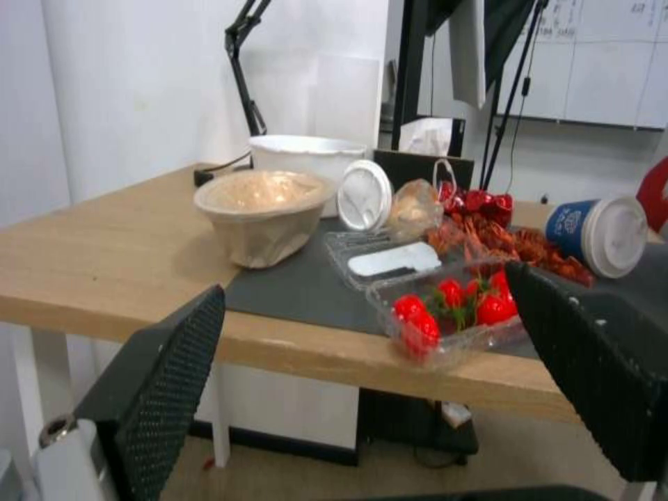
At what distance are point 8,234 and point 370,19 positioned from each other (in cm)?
72.1

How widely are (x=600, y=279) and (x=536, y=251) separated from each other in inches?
3.59

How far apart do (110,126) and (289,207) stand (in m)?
0.833

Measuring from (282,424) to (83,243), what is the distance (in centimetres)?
81.7

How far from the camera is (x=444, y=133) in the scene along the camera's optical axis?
763 mm

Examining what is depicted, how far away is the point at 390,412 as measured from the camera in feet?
3.937

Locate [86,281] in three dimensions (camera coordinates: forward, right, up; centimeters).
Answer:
(33.4, -25.1, -1.8)

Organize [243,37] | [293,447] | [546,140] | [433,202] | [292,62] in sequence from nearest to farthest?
[433,202]
[243,37]
[292,62]
[293,447]
[546,140]

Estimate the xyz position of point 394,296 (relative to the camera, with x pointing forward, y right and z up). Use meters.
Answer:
(0.320, 0.054, -0.028)

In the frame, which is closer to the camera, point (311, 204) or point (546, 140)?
point (311, 204)

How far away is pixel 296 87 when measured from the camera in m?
0.830

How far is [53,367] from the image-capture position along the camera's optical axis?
0.432 meters

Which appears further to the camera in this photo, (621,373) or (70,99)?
(70,99)

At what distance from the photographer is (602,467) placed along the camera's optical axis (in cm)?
118.9

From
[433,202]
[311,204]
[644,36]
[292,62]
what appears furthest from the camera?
[644,36]

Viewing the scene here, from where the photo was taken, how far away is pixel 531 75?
2301mm

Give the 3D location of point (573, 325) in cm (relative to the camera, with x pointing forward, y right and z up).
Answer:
(8.4, 5.8, -1.3)

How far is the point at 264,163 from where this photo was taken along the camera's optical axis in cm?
53.4

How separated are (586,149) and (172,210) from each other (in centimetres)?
317.7

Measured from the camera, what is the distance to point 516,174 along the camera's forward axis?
280.4 centimetres

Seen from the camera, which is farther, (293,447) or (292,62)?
(293,447)

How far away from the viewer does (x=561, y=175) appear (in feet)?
9.074

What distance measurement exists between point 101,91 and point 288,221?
834mm
